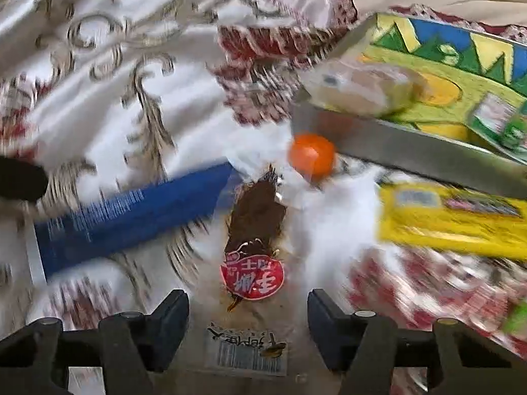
From the camera's view, which way should the yellow packet at column 462, row 220 not be slid if it is meant to get closer to the orange ball sideways: left or right?
A: left B: right
B
If the hand sits mid-frame, which side of it, right or left, has more room to spare because of the yellow packet at column 462, row 220?
A: left B: right
A
Which way should the camera turn, left or right, for the dark blue packet at column 137, row 219 to leave the frame before whatever is at the centre of the current view does?
A: left B: right
B
If you rotated the image a half turn, which side of the dark blue packet at column 137, row 219 would the orange ball be on, left or right?
A: right B: left
B
